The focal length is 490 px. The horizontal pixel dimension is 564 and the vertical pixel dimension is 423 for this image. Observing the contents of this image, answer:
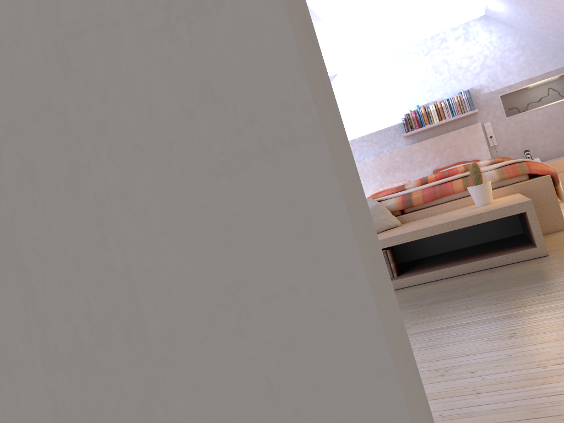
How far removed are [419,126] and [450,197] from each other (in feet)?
9.29

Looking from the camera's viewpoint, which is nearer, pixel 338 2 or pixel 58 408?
pixel 58 408

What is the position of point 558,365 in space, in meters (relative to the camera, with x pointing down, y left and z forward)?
(0.42, -0.74, 1.32)

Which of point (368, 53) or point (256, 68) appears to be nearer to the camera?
point (256, 68)

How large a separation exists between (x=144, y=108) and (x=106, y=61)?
136mm

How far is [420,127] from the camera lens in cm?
600

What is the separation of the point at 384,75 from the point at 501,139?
5.39ft

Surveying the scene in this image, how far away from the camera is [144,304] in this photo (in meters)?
1.06

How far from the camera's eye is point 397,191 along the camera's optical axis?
5261 mm

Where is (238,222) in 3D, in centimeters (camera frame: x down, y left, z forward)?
(2, 9, 97)

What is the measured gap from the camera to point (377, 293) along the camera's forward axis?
93cm

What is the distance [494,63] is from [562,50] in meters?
0.72

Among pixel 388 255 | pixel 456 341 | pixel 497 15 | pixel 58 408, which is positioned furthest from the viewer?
pixel 497 15

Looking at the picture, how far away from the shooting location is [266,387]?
982 mm

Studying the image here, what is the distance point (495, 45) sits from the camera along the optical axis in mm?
5832

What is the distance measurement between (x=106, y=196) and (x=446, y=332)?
136 cm

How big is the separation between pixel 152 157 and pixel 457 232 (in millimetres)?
2621

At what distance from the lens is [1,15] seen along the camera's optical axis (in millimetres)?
1125

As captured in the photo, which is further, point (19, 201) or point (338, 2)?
point (338, 2)

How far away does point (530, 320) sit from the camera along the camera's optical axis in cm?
171

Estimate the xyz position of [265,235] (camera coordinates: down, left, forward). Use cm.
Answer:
(5, 3, 95)

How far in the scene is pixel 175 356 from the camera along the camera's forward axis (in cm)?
105

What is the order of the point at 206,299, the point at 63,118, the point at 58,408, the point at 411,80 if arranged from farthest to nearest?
the point at 411,80, the point at 58,408, the point at 63,118, the point at 206,299
